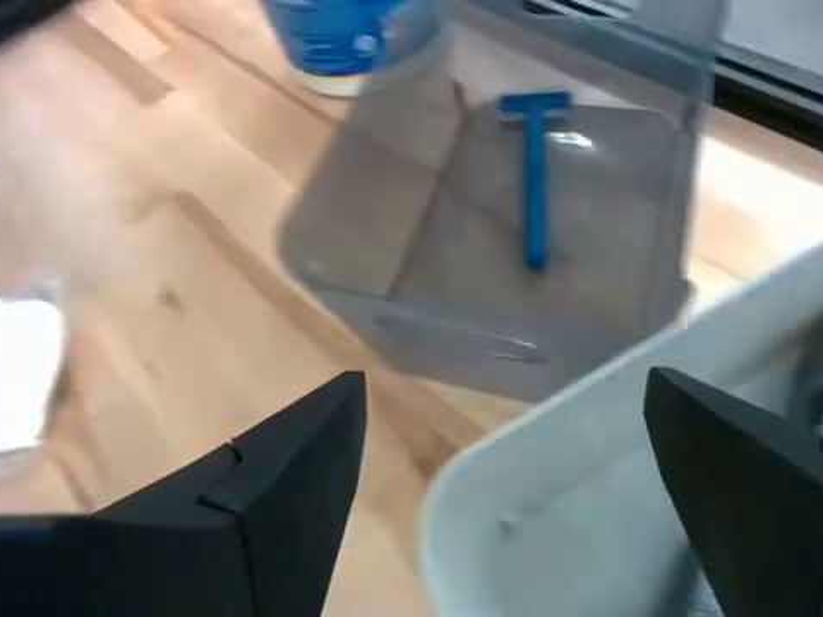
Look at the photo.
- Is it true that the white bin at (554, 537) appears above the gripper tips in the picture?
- no
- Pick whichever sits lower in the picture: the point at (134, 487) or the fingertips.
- the point at (134, 487)
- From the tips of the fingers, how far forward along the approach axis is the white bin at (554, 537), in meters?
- about 0.065 meters
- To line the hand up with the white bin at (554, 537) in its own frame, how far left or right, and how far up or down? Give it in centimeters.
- 2.2 centimeters to the right; 9.5 centimeters down
